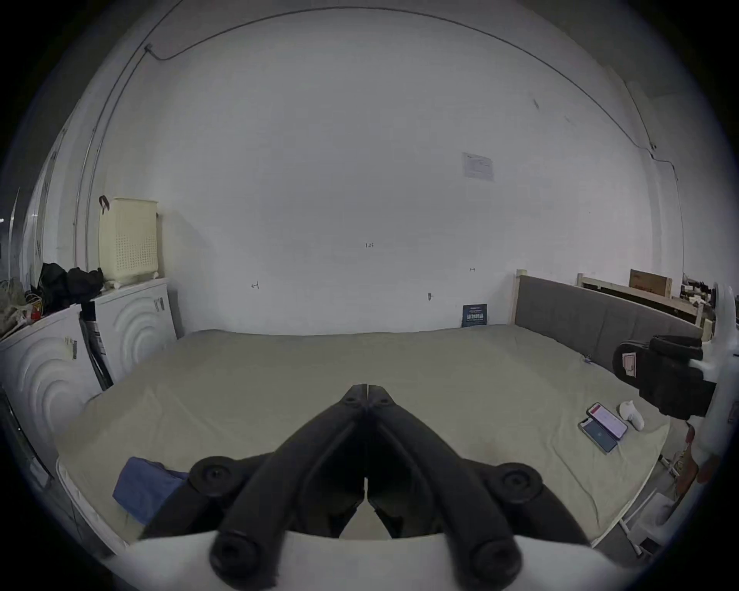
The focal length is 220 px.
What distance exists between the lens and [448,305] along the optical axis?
122.2cm

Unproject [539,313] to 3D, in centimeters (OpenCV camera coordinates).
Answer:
(91.6, 9.0, 94.9)

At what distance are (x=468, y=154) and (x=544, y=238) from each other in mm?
796

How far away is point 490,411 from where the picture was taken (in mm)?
501

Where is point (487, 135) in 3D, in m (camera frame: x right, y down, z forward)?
(0.762, -1.044, 1.027)

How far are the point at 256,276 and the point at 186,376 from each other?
2.131 feet

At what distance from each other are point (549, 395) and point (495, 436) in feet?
0.927

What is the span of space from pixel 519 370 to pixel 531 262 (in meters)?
0.925

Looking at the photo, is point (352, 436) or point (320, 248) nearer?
point (352, 436)

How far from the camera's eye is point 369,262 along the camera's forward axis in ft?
3.722

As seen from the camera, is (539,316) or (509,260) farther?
(509,260)

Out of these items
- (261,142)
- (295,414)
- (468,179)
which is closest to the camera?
(295,414)

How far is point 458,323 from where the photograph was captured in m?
1.251

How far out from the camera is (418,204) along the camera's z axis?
1094 mm

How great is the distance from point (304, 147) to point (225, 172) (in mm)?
489

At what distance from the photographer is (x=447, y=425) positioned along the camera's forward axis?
1.554 feet

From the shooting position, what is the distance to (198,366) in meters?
0.672

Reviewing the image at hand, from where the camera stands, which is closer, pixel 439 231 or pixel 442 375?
pixel 442 375

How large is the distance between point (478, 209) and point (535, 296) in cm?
59.8

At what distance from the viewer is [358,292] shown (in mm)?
1159

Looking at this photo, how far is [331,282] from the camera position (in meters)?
1.137

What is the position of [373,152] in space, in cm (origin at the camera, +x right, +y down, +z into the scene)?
(1.8, -77.6, 101.3)

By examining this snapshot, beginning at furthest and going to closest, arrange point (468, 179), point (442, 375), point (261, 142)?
point (468, 179) → point (261, 142) → point (442, 375)
